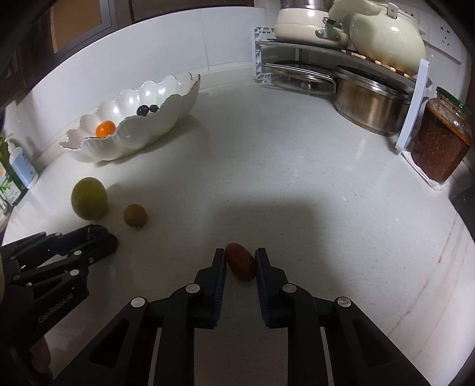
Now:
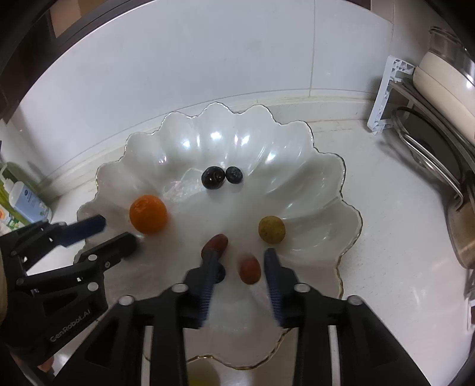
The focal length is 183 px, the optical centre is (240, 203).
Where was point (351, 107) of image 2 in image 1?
[243, 71]
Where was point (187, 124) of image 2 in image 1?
[132, 93]
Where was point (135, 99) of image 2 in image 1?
[105, 86]
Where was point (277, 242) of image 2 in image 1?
hidden
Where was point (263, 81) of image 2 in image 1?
[176, 66]
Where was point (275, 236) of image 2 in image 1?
hidden
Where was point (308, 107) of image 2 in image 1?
[208, 77]
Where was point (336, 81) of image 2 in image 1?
[226, 57]
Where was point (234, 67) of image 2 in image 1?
[159, 61]
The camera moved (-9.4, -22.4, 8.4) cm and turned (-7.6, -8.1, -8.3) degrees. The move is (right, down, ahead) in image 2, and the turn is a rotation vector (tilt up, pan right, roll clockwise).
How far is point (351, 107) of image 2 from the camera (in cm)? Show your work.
Same point in image 1: (243, 71)
Lens distortion: too large to triangulate
Depth ≈ 26.8 cm
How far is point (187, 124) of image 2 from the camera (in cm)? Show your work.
Same point in image 1: (132, 93)
Lens distortion: too large to triangulate
Depth ≈ 22.3 cm
